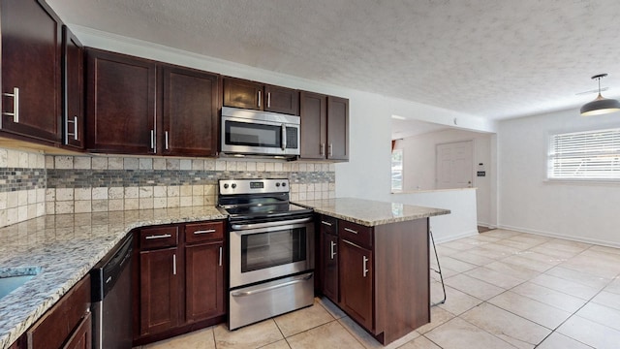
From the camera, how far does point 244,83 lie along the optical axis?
2.32 metres

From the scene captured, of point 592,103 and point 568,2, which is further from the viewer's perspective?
point 592,103

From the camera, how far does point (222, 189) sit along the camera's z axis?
2.39m

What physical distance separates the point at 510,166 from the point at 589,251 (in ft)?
6.45

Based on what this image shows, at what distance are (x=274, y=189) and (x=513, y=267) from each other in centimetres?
326

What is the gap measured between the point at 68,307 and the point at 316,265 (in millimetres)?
1793

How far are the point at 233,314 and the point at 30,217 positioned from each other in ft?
5.19

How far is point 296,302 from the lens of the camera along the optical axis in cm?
224

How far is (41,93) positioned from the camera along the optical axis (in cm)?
131

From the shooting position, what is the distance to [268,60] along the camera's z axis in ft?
8.38

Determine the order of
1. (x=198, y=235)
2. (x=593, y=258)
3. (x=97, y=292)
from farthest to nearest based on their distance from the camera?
(x=593, y=258), (x=198, y=235), (x=97, y=292)

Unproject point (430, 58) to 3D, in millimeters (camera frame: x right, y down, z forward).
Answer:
(1218, -1169, 2529)

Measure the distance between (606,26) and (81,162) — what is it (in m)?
4.30

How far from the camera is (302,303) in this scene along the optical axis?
2270 millimetres

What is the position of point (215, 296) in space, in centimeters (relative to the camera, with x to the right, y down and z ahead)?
(-74, 96, 197)

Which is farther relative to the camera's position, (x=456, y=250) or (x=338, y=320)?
(x=456, y=250)

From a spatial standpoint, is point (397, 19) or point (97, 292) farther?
point (397, 19)

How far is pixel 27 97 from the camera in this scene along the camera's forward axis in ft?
3.93

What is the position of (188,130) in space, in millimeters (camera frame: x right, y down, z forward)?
(-1022, -371, 2105)

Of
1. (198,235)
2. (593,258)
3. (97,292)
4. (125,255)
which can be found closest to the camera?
(97,292)

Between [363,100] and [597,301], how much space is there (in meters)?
3.20

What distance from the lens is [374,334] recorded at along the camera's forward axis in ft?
5.91

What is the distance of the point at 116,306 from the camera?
4.44 ft
